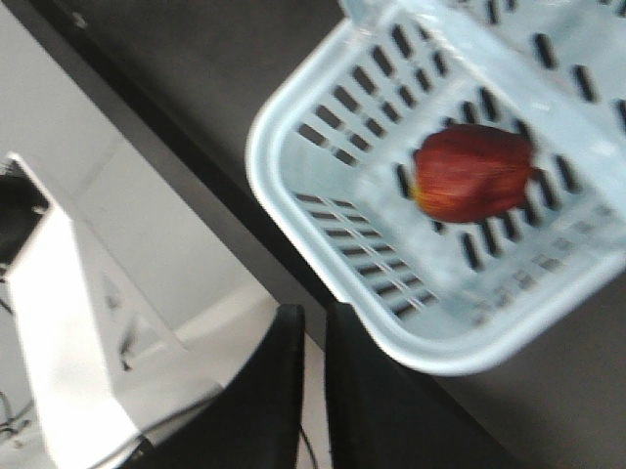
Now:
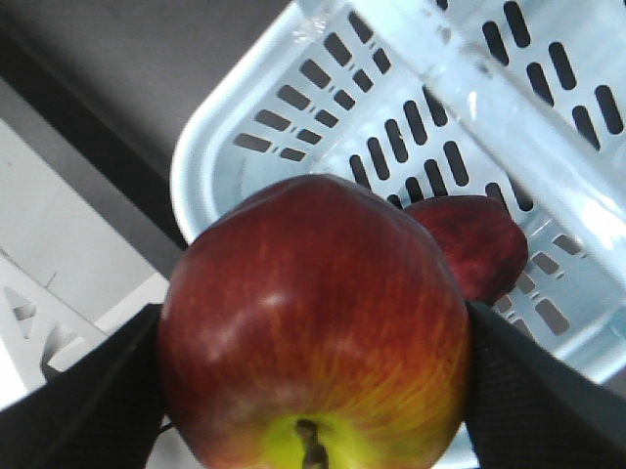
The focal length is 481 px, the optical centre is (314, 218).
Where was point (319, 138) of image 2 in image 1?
[368, 146]
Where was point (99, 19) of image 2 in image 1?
[198, 61]
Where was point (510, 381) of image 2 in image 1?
on the gripper
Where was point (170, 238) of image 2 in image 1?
[238, 224]
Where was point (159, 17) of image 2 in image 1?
[245, 58]
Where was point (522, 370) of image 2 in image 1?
on the gripper
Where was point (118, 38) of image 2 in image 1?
[212, 76]
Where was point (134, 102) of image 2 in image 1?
[219, 124]
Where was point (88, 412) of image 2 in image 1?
on the gripper
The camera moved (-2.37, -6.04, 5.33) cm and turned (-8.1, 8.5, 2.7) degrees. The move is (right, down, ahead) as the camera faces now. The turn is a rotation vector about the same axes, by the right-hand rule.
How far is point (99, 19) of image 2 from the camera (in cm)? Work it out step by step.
Match in image 1: (198, 61)
Lens distortion: small
Corrected for the turn = (198, 61) rotated by (8.1, -8.5, -2.7) degrees = (99, -21)
Shift in y = -21 - 19 = -40 px
Pixels from centre = -21 - 218 = -239 px
Depth = (focal length · move down - pixels from centre · move ahead) / shift = (481 · (-6.04) - (-239) · 5.33) / (-40) = (-2905.24 - (-1273.87)) / (-40) = -1631.37 / (-40) = 40.8 cm
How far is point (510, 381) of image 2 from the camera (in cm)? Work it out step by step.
Match in image 1: it moves with the camera, so can't triangulate
Depth by eye ≈ 8.9 cm
